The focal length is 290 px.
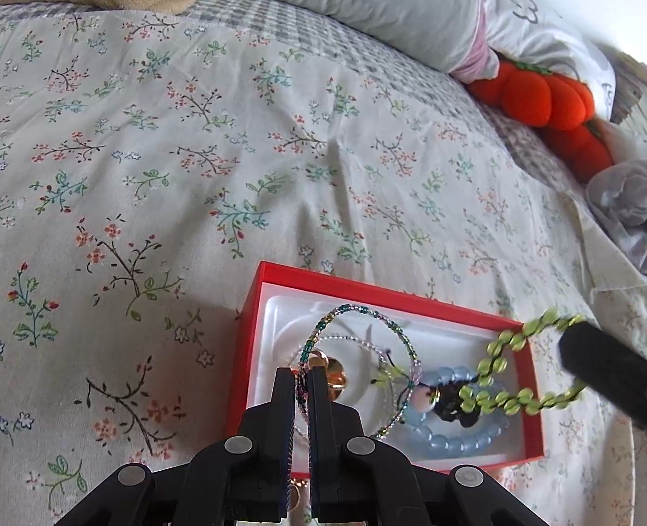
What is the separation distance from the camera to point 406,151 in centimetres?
37.2

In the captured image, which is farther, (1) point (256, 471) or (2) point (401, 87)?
(2) point (401, 87)

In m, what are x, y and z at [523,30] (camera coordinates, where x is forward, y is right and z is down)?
(0.558, 0.481, -0.560)

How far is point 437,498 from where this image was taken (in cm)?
5.9

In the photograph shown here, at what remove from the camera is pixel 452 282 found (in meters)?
0.275

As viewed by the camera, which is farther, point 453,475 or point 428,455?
point 428,455

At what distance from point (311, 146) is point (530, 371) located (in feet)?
0.900

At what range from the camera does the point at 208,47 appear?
298 millimetres

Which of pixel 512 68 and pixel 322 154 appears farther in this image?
pixel 512 68

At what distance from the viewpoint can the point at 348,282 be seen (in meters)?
0.167

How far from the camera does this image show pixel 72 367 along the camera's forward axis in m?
0.131

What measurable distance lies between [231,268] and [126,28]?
31.6cm

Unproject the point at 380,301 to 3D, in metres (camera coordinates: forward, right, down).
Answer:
(0.177, 0.030, 0.020)

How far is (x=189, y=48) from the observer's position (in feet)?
0.958

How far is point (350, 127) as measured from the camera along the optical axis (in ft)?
1.151

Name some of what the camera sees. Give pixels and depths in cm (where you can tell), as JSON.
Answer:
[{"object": "red jewelry box", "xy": [254, 315], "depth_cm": 13.9}, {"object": "blue bead bracelet", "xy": [458, 441]}, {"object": "gold charm", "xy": [332, 373]}, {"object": "multicoloured bead bangle", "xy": [351, 312]}, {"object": "green bead bracelet", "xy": [498, 366]}]

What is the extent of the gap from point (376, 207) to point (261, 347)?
187mm

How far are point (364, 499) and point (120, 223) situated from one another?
0.203 metres
